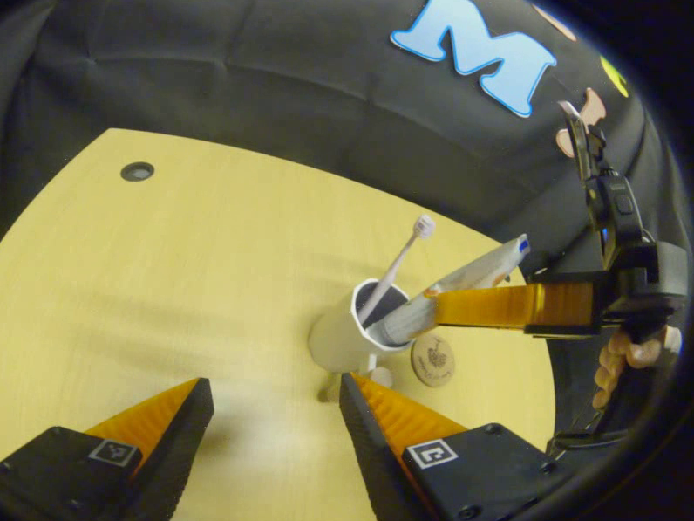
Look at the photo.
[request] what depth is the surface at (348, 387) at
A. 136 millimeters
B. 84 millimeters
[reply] A
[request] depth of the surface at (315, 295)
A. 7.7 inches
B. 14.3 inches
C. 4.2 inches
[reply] B
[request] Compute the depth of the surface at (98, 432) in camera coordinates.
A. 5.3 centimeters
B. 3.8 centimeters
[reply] A
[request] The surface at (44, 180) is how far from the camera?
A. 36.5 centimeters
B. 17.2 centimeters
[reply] A
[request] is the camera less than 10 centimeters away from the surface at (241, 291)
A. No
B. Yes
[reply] A
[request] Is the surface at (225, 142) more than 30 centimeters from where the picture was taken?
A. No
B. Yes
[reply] B
